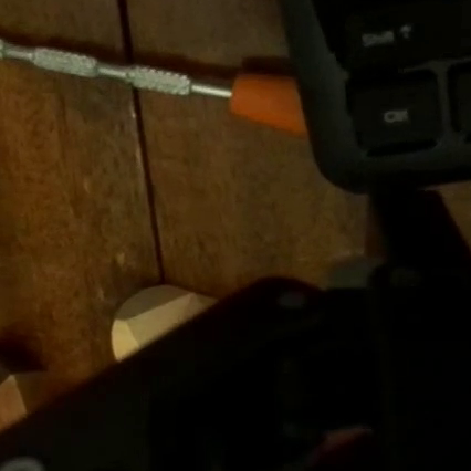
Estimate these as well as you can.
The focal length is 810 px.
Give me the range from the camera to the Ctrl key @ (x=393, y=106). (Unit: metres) 0.200 metres
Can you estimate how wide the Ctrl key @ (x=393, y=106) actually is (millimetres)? 21 millimetres
